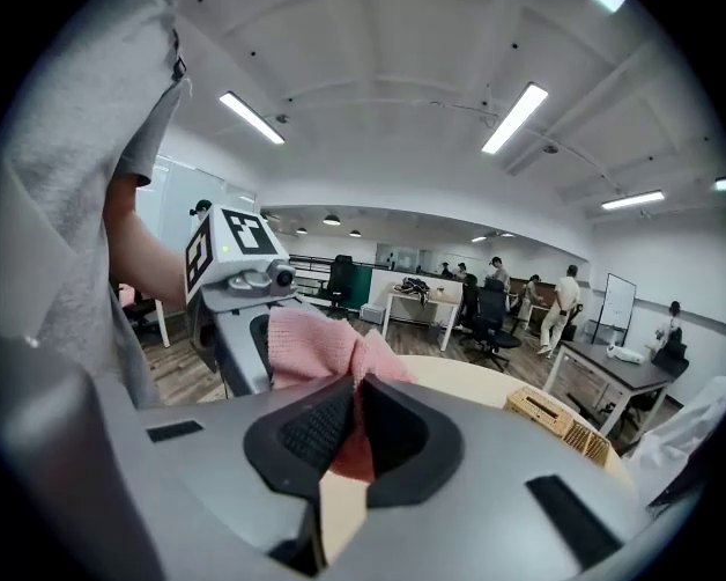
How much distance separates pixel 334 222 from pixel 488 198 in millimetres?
3760

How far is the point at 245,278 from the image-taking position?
0.134 metres

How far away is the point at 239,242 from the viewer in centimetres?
12.8

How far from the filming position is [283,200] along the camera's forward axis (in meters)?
3.389

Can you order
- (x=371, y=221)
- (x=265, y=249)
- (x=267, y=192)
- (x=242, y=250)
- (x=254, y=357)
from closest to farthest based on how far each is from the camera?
(x=254, y=357) < (x=242, y=250) < (x=265, y=249) < (x=267, y=192) < (x=371, y=221)

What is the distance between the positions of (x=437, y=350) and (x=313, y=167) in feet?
13.477

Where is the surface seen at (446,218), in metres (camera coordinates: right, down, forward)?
(1.586, -1.368, 2.983)

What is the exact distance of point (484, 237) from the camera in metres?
4.276

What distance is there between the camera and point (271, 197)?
3.416 m

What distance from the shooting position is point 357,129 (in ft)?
8.550

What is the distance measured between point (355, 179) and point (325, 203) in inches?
29.63

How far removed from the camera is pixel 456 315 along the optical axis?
3.033m

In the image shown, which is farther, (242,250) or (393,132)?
(393,132)

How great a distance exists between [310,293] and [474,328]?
3338mm

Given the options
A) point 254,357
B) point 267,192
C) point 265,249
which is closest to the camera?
point 254,357

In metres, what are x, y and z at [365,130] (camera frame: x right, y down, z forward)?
(0.057, -3.048, 2.628)

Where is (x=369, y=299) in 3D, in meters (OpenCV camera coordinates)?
(0.128, 0.175, 3.518)

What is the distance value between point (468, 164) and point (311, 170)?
318.0 centimetres

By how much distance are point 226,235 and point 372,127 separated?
12.690ft

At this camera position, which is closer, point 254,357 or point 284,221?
point 254,357

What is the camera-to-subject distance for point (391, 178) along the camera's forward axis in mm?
2967

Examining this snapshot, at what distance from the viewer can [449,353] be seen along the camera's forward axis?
7.501 feet
